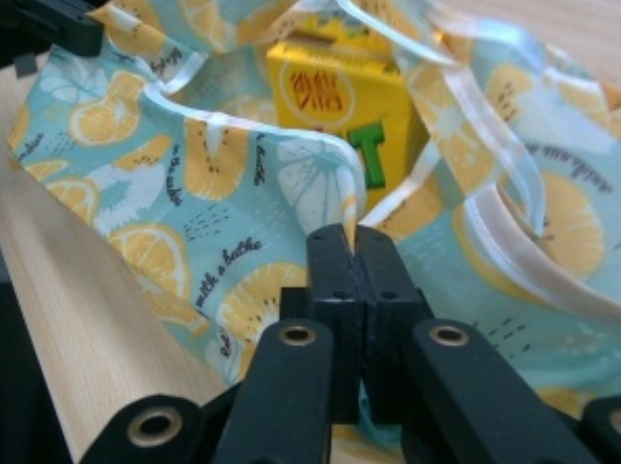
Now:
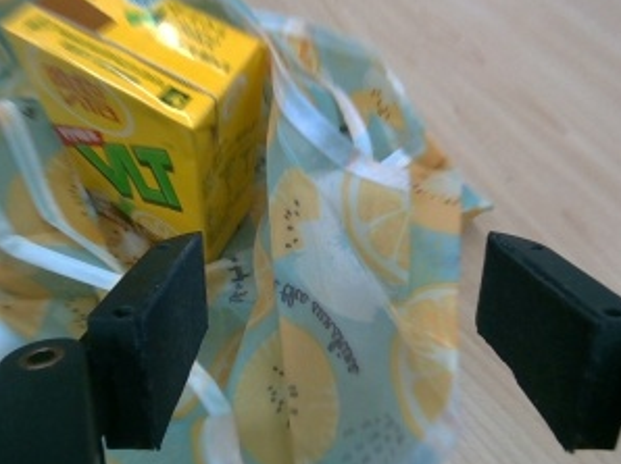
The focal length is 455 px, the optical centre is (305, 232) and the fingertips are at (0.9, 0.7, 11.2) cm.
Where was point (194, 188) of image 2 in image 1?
[401, 153]
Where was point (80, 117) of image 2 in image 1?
[307, 119]
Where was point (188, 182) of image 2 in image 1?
[396, 147]
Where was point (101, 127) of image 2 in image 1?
[323, 122]
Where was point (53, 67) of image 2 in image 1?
[299, 75]
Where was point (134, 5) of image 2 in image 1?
[350, 28]
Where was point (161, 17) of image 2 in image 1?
[369, 31]
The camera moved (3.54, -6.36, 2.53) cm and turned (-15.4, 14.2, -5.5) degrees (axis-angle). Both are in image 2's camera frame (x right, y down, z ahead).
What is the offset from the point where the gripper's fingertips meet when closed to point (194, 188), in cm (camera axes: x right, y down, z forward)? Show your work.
In image 1: (401, 153)
Lens distortion: small
With the camera's turn undone = (401, 153) rotated by (15.4, -14.2, 5.5) degrees = (303, 26)
Shift in y = 26 - 188 = -162 px
Pixels from centre = 26 - 232 = -206 px
Depth = (focal length × move down - pixels from centre × move ahead) / shift = (455 × (-6.36) - (-206) × 2.53) / (-162) = (-2893.8 - (-521.18)) / (-162) = -2372.62 / (-162) = 14.6 cm
Right of the camera = (x - centre x) × depth / focal length = (194 - 305) × 14.6 / 455 = -3.6 cm
Down from the camera = (y - centre y) × depth / focal length = (188 - 232) × 14.6 / 455 = -1.4 cm
Offset = (right, down, depth) - fingertips = (-3.6, -1.4, 14.6) - (0.9, 0.7, 11.2) = (-4.5, -2.1, 3.4) cm
Is that point where the fingertips would close? no
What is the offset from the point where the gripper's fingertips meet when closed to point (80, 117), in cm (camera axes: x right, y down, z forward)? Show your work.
In image 1: (307, 119)
Lens distortion: small
With the camera's turn undone = (307, 119) rotated by (15.4, -14.2, 5.5) degrees = (204, -35)
Shift in y = -35 - 117 = -152 px
Pixels from centre = -35 - 232 = -267 px
Depth = (focal length × move down - pixels from centre × move ahead) / shift = (455 × (-6.36) - (-267) × 2.53) / (-152) = (-2893.8 - (-675.51)) / (-152) = -2218.29 / (-152) = 14.6 cm
Right of the camera = (x - centre x) × depth / focal length = (80 - 305) × 14.6 / 455 = -7.2 cm
Down from the camera = (y - centre y) × depth / focal length = (117 - 232) × 14.6 / 455 = -3.7 cm
Offset = (right, down, depth) - fingertips = (-7.2, -3.7, 14.6) - (0.9, 0.7, 11.2) = (-8.1, -4.4, 3.4) cm
Is that point where the fingertips would close? no
